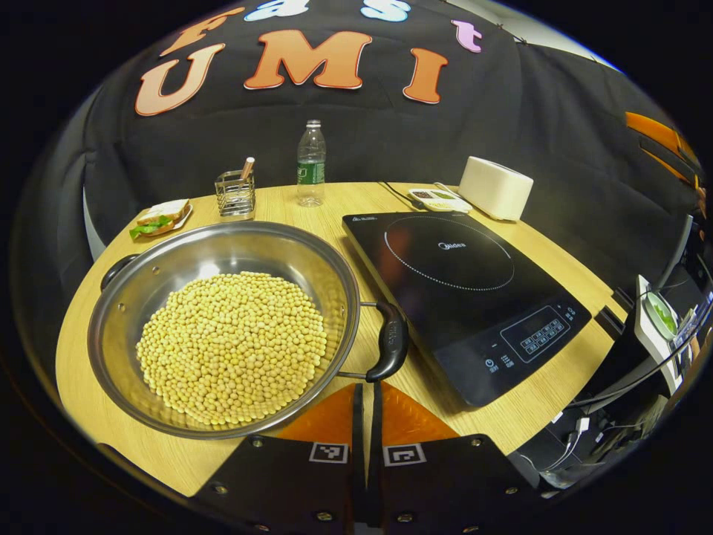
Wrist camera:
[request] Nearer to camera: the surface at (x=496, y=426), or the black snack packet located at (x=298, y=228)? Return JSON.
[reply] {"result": null}
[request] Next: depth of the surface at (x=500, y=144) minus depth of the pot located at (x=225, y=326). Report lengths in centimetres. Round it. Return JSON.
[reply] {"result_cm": 57}
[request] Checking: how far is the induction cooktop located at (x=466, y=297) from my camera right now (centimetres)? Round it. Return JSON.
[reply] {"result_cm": 23}
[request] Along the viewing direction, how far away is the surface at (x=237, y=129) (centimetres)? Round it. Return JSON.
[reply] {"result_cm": 55}
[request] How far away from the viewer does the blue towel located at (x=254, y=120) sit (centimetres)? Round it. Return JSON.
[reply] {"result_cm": null}
